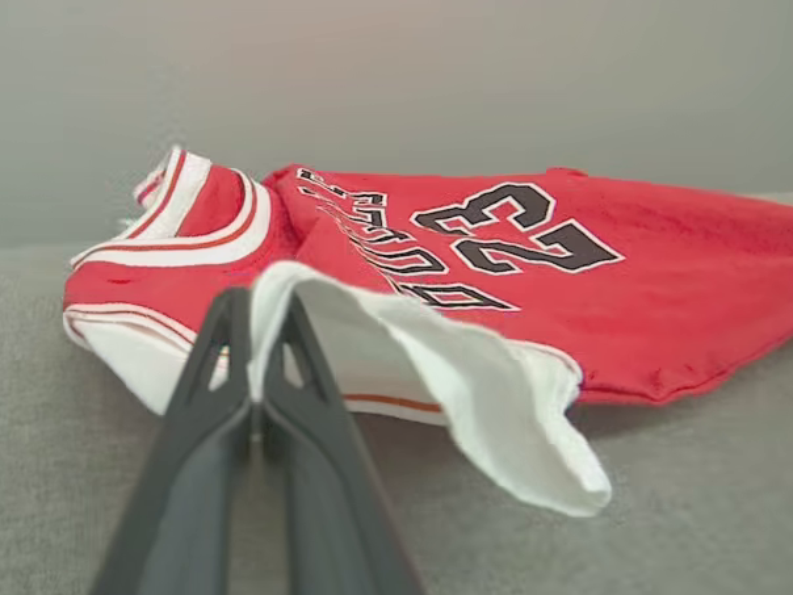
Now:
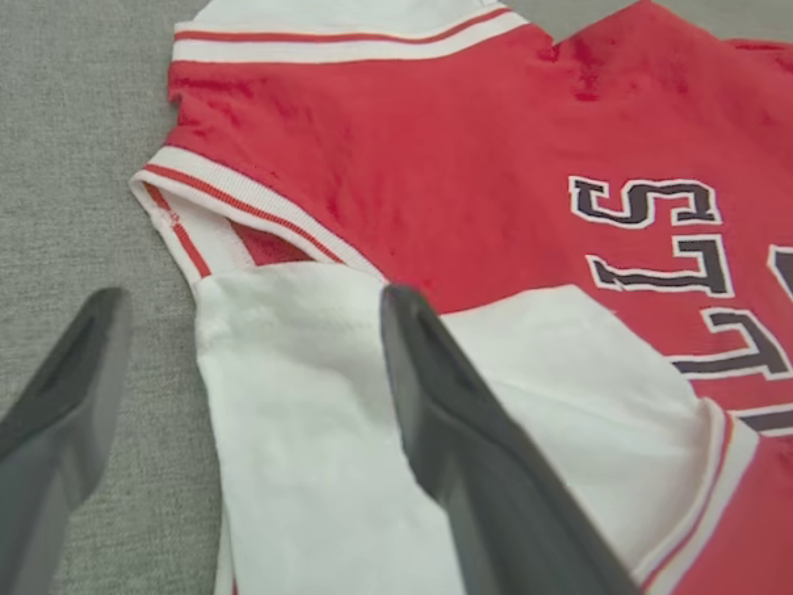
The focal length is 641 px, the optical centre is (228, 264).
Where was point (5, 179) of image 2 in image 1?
out of view
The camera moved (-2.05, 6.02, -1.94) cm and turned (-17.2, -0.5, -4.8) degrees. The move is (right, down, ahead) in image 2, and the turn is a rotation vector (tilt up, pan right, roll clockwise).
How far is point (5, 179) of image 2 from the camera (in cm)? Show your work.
Same point in image 1: out of view, so can't triangulate
Depth ≈ 21.2 cm
